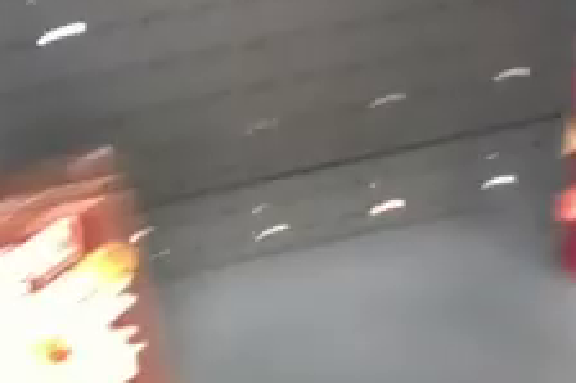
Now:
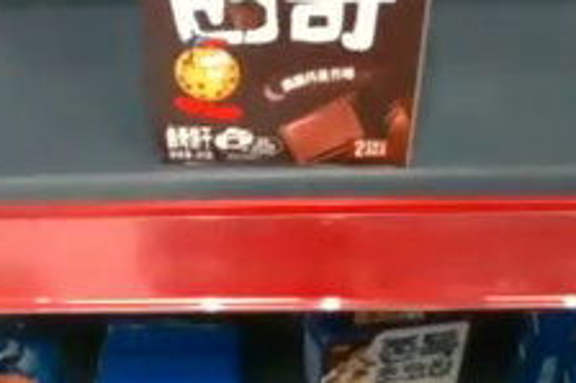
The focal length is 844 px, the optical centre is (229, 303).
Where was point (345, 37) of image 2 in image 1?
out of view
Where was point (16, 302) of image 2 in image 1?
out of view
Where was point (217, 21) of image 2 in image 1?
out of view
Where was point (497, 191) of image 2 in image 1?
out of view
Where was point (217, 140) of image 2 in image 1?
out of view
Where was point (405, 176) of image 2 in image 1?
out of view
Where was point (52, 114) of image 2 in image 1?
out of view
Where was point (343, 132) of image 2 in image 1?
out of view
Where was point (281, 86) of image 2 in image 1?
out of view
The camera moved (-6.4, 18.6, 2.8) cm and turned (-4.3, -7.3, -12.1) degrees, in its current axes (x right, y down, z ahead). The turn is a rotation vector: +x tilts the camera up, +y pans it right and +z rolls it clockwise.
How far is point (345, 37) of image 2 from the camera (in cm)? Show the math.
Match in image 1: out of view, so can't triangulate
Depth by eye: about 23.0 cm
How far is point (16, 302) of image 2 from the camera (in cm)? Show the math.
Match in image 1: out of view, so can't triangulate
Depth by eye: about 26.4 cm
